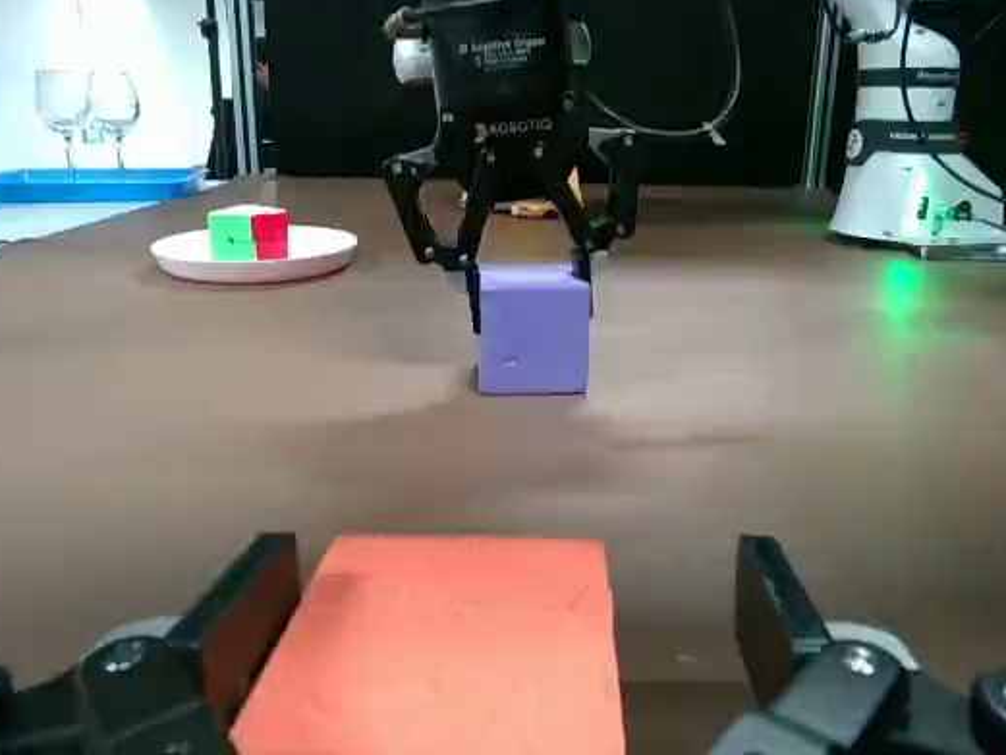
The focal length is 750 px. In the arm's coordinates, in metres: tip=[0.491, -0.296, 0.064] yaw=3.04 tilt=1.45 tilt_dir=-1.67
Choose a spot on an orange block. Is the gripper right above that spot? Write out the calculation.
Orange block: at (458, 642)
Going straight down, the gripper lands at: (521, 566)
Offset right in the picture ≈ -0.010 m
Offset up in the picture ≈ -0.023 m
Picture right, in the arm's axes = (cos(yaw), sin(yaw)) = (cos(3.04), sin(3.04)) = (-0.995, 0.101)
Picture up, in the arm's axes = (-sin(yaw), cos(yaw)) = (-0.101, -0.995)
Move = offset right × picture right + offset up × picture up = -0.010 × (-0.995, 0.101) + (-0.023) × (-0.101, -0.995) = (0.012, 0.022) m
Goal = tip + move = (0.491, -0.296) + (0.012, 0.022) = (0.503, -0.274) m
Length of the move = √(0.012² + 0.022²) = 0.025 m
Lined up (within 0.02 m)? 0.025 ≥ 0.02, so no
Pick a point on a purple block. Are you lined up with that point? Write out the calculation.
Purple block: at (533, 327)
Going straight down, the gripper lands at: (521, 566)
Offset right in the picture ≈ -0.011 m
Offset up in the picture ≈ 0.248 m
Picture right, in the arm's axes = (cos(yaw), sin(yaw)) = (cos(3.04), sin(3.04)) = (-0.995, 0.101)
Picture up, in the arm's axes = (-sin(yaw), cos(yaw)) = (-0.101, -0.995)
Move = offset right × picture right + offset up × picture up = -0.011 × (-0.995, 0.101) + 0.248 × (-0.101, -0.995) = (-0.014, -0.248) m
Goal = tip + move = (0.491, -0.296) + (-0.014, -0.248) = (0.477, -0.544) m
Length of the move = √((-0.014)² + (-0.248)²) = 0.248 m
Lined up (within 0.02 m)? 0.248 ≥ 0.02, so no
